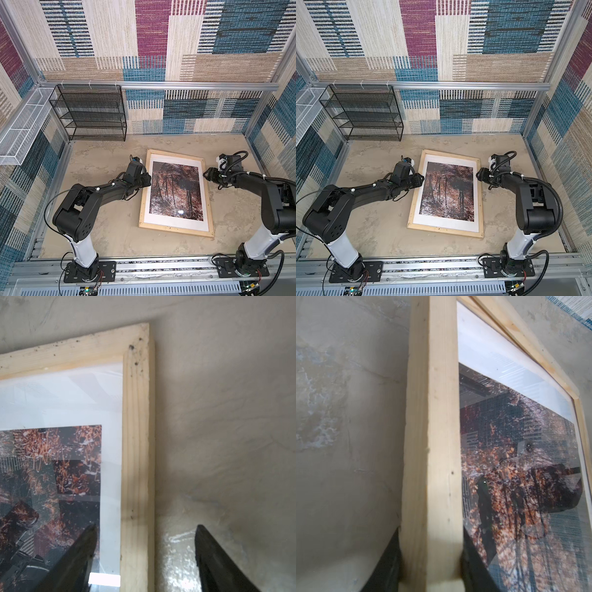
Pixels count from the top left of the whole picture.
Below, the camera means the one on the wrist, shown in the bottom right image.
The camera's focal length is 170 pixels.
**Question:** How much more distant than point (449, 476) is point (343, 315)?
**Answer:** Just about 56 mm.

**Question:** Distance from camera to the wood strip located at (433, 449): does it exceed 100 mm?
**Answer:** no

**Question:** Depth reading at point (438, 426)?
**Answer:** It's about 78 mm away.

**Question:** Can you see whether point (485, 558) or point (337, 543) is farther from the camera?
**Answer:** Point (485, 558), it's more distant.

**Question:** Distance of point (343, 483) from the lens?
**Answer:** About 114 mm from the camera.

